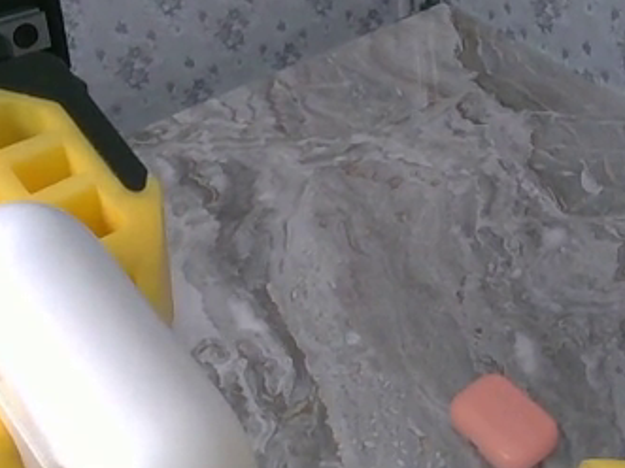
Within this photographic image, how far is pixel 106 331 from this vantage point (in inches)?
3.42

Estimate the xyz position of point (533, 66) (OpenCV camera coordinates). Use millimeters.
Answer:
(217, -164, 717)

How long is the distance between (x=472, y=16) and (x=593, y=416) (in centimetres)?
51.2

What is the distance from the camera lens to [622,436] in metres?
0.423

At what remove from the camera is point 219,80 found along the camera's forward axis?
837 millimetres

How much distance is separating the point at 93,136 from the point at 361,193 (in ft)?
1.623

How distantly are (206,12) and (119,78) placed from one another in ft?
0.381

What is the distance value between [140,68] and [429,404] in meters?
0.500

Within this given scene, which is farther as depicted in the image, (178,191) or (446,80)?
(446,80)

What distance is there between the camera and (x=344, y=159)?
2.149ft

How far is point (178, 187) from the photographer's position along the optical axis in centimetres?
66.2

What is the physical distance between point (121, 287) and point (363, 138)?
0.591 meters

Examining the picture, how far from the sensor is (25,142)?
0.407 ft

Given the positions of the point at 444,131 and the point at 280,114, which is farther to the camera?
the point at 280,114

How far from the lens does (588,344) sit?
0.472 m

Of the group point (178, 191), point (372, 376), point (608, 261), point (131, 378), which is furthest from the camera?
point (178, 191)

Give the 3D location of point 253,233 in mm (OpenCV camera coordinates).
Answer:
(-47, -1, 601)

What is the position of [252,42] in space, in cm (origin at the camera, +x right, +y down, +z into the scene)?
(-6.8, -21.7, 83.1)

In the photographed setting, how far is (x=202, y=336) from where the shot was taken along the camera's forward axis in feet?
1.735

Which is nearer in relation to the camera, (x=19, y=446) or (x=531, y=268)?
(x=19, y=446)

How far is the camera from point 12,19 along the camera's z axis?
15.6cm

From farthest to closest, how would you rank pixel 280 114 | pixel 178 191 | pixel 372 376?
pixel 280 114 → pixel 178 191 → pixel 372 376

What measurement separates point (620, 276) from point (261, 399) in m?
0.260
